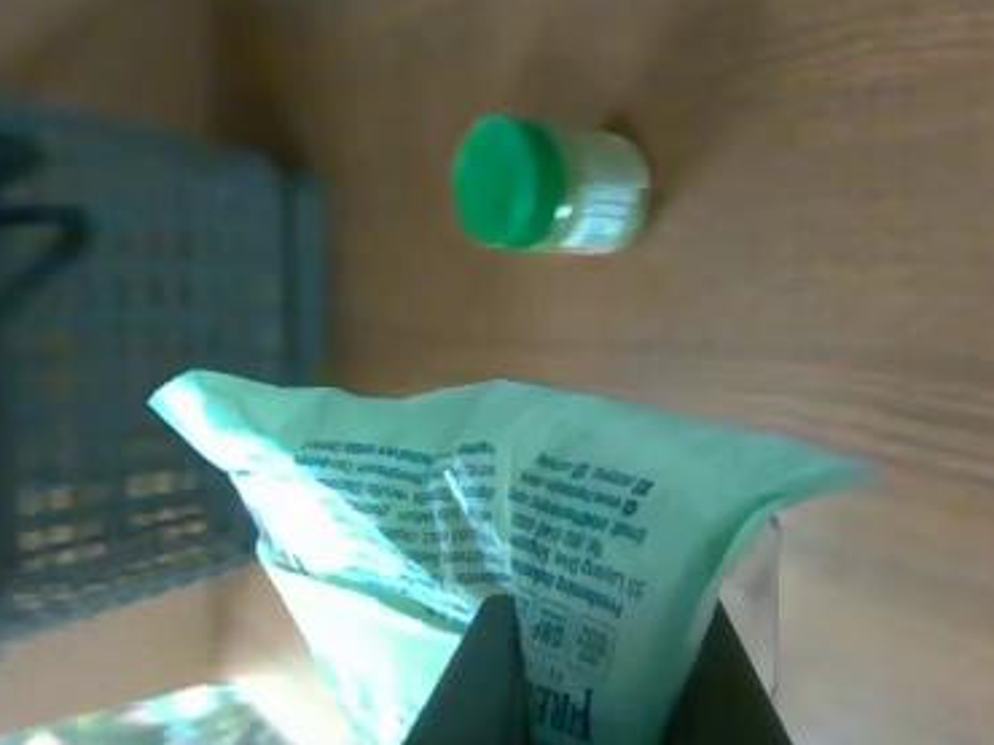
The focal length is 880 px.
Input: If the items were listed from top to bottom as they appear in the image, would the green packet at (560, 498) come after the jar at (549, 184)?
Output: yes
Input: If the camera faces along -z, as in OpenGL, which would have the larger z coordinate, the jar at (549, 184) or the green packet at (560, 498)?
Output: the green packet
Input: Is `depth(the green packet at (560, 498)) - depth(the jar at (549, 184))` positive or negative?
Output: negative
